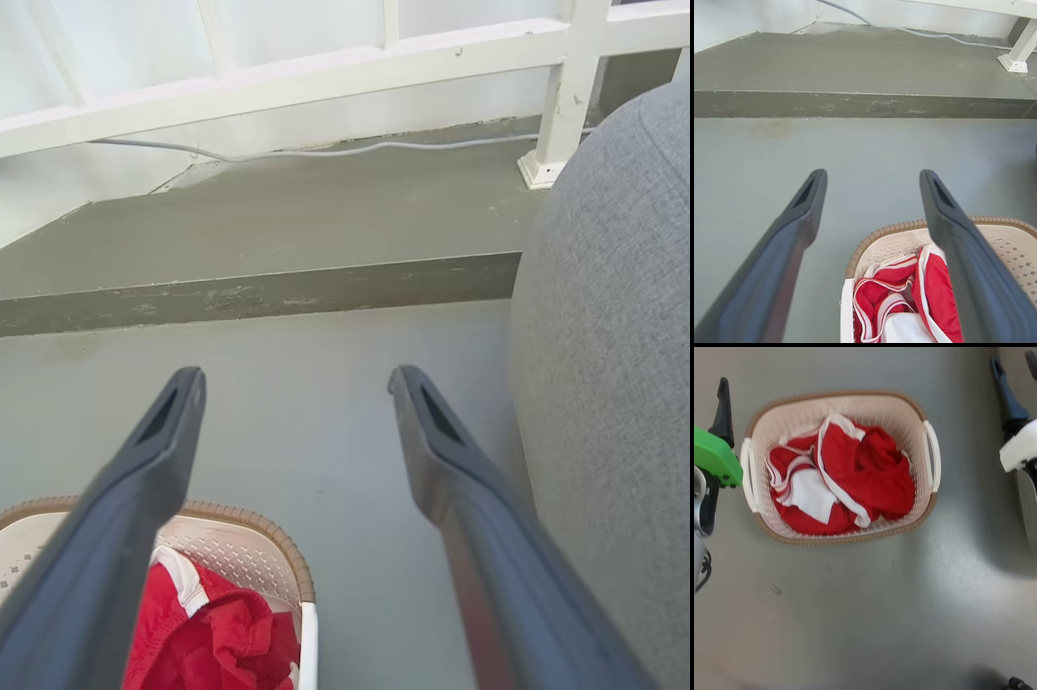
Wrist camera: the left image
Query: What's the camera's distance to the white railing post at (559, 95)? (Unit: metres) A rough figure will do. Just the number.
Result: 0.57
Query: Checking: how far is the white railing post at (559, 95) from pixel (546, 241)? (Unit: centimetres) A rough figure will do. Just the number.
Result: 35
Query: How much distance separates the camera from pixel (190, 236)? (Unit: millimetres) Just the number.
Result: 670
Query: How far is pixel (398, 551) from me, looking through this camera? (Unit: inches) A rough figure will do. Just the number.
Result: 17
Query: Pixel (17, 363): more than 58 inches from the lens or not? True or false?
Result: False.
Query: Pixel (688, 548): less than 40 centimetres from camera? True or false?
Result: True.
